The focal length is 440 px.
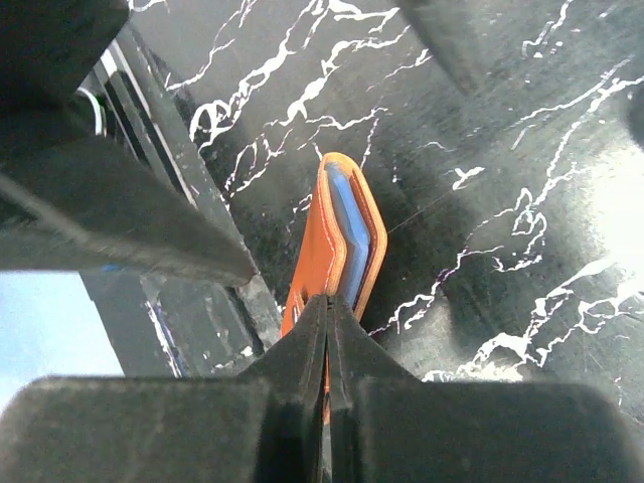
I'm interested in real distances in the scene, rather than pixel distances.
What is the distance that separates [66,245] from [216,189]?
0.621 ft

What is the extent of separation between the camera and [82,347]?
1.186 ft

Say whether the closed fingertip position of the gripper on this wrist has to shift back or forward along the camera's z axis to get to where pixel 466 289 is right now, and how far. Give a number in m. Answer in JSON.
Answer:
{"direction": "forward", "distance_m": 0.060}

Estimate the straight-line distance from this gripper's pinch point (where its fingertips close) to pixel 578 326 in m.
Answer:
0.116

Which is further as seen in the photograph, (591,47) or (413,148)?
(413,148)

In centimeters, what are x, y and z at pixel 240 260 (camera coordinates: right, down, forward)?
(-2.7, 0.6, 14.6)

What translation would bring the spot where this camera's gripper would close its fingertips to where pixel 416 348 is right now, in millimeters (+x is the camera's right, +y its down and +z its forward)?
(46, 34, 72)

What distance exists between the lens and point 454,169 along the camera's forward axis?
0.211 meters

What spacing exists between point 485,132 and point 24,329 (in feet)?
1.402

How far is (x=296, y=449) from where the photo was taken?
5.1 centimetres

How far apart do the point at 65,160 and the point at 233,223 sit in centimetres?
16.4

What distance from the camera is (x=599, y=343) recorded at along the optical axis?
0.181 metres

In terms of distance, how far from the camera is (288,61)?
25.8cm

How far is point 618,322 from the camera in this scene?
17.8cm

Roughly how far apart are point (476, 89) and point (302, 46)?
0.105m

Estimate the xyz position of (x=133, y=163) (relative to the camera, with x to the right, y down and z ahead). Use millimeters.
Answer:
(-60, -25, 139)

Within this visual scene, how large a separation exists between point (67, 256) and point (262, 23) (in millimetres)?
215

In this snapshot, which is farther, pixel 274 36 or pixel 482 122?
pixel 274 36

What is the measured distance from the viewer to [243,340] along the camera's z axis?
28.3 cm

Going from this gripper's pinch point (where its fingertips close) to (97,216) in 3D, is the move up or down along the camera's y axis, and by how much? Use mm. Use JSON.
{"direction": "up", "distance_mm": 27}

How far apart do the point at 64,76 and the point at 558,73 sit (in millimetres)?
190

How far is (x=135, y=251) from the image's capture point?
11.4 cm

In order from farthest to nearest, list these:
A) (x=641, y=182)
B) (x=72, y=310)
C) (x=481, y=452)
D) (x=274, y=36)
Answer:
(x=72, y=310) > (x=274, y=36) > (x=641, y=182) > (x=481, y=452)

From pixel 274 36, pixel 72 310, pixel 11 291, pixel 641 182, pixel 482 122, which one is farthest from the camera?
pixel 11 291

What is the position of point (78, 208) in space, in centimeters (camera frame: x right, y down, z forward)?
(-6.0, -0.8, 10.8)

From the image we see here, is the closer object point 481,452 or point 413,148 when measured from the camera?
point 481,452

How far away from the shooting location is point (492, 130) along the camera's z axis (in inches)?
7.96
